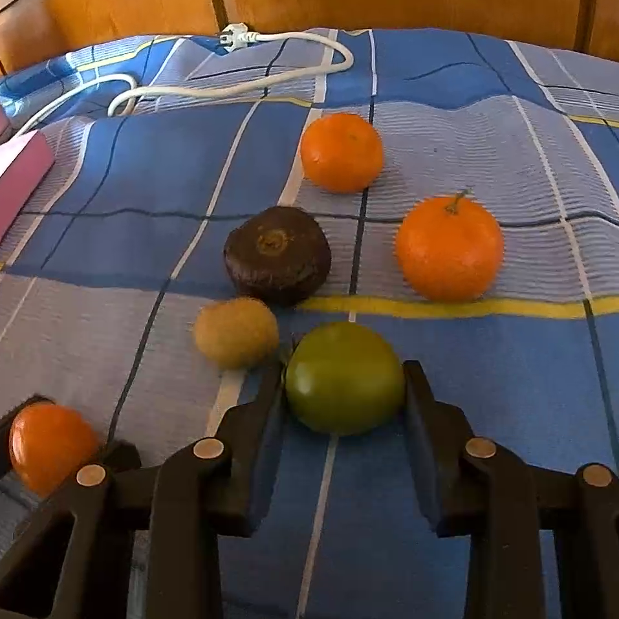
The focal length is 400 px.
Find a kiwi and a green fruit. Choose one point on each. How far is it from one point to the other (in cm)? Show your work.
Kiwi: pixel (235, 332), depth ≈ 11.9 cm
Green fruit: pixel (344, 376), depth ≈ 9.9 cm
Offset across the image ≈ 3.4 cm
Depth offset = 11.9 − 9.9 = 2.0 cm
Distance = √(offset across the image² + depth offset²) = √(3.4² + 2.0²) = 3.9 cm
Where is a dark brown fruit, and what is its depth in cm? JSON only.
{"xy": [277, 255], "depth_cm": 13.8}
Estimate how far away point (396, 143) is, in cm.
20.5
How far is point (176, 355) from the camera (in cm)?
13.4
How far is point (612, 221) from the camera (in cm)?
15.7
